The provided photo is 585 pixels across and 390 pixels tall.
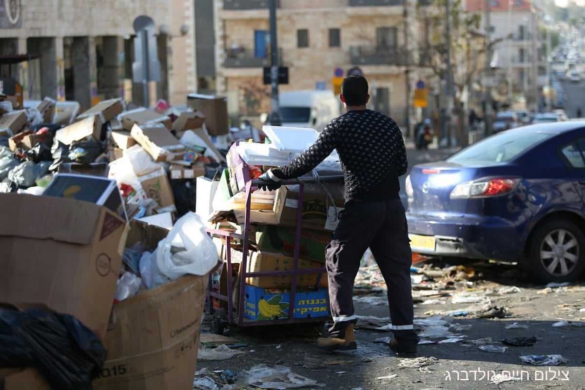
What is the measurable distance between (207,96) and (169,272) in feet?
28.7

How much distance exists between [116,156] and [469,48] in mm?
37545

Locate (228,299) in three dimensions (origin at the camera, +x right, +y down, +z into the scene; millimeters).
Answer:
(-445, 726, 6156)

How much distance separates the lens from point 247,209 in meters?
5.85

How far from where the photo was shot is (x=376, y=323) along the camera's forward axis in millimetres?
6840

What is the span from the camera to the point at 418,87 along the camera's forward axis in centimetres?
3881

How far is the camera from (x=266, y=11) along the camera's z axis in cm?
5669

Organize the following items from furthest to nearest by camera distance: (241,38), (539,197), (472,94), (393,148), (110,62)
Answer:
(472,94)
(241,38)
(110,62)
(539,197)
(393,148)

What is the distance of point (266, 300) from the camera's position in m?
6.05

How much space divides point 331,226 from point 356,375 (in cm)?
117

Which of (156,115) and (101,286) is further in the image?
(156,115)

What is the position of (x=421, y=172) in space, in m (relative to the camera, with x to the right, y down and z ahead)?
(1.28, -0.22, 8.83)

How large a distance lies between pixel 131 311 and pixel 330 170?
230cm

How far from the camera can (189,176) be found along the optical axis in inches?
412

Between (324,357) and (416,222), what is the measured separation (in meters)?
3.22

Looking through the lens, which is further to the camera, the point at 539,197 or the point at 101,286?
the point at 539,197

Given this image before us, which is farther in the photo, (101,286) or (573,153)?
(573,153)

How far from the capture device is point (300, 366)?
5512 millimetres

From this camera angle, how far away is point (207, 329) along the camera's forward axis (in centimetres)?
670

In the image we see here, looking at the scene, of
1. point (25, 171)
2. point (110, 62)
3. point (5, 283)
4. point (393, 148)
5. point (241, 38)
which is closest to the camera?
point (5, 283)

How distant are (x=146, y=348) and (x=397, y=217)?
2069 millimetres

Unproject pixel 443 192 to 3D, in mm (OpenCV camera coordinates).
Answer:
(1437, -25, 8414)

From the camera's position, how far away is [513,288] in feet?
27.0
